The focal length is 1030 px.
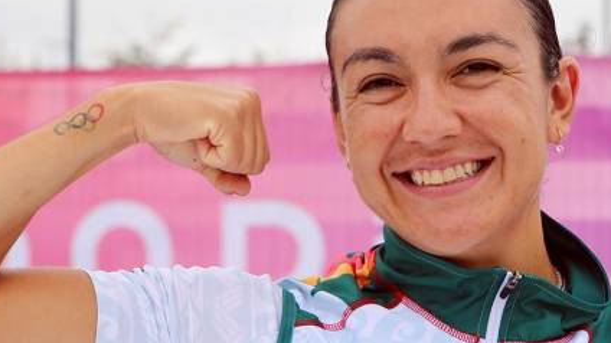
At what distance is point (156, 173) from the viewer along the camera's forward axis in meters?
4.01

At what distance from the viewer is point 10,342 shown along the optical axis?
1304mm

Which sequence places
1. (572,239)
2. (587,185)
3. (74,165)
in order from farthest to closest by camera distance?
1. (587,185)
2. (572,239)
3. (74,165)

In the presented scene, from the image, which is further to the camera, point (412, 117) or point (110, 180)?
point (110, 180)

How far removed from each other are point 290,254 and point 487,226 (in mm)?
2488

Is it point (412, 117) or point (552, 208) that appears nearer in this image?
point (412, 117)

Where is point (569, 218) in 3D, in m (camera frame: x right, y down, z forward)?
(0.98, 0.17, 3.85)

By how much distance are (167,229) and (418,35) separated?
2.68 metres

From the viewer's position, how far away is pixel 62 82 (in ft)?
13.6

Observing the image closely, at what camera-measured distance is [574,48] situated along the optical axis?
315 cm

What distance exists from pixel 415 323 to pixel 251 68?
266 centimetres

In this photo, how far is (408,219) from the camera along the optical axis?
4.91 ft

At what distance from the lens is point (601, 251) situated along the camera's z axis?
382cm

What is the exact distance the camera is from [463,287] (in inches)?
58.8

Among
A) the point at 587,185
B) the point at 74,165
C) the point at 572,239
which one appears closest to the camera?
the point at 74,165

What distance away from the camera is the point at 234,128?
144cm

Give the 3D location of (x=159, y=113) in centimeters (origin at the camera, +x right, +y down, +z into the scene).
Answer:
(-20, -8, 144)

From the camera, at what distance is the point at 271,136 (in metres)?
4.04

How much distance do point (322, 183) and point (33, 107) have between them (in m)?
1.21

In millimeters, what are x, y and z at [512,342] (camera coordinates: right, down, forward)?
(295, 244, 1478)

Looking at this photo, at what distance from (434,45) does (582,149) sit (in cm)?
261

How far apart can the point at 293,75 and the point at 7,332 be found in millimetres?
2819

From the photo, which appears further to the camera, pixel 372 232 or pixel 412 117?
pixel 372 232
